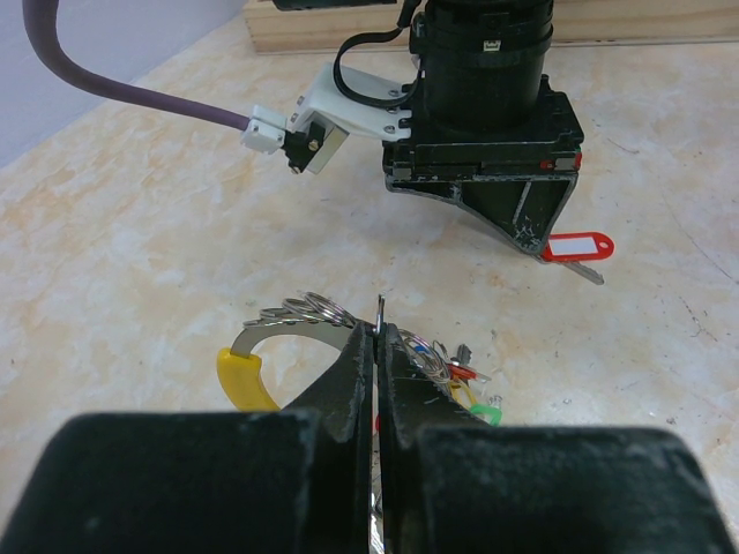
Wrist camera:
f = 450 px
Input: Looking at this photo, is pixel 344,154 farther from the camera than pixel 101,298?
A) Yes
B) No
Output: A) Yes
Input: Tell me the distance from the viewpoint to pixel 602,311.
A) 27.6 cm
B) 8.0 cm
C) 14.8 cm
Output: A) 27.6 cm
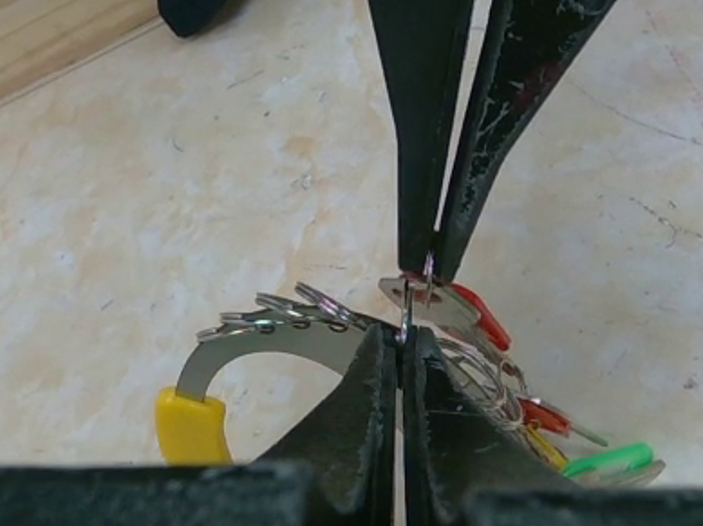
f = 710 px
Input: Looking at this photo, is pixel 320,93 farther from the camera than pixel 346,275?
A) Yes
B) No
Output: A) Yes
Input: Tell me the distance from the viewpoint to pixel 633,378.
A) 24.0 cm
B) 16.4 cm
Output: A) 24.0 cm
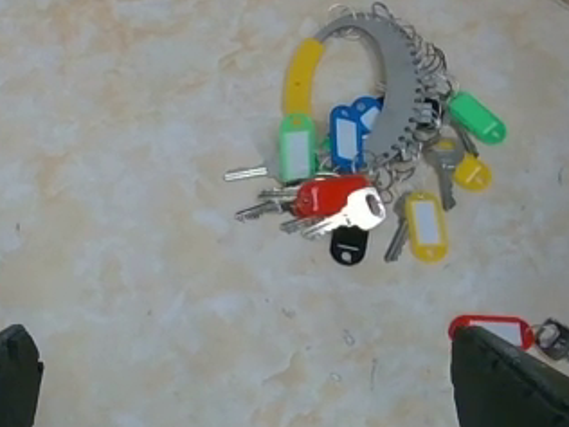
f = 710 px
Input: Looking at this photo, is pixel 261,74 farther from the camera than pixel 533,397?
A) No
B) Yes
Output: B) Yes
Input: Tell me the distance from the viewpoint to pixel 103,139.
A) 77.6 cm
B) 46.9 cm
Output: B) 46.9 cm
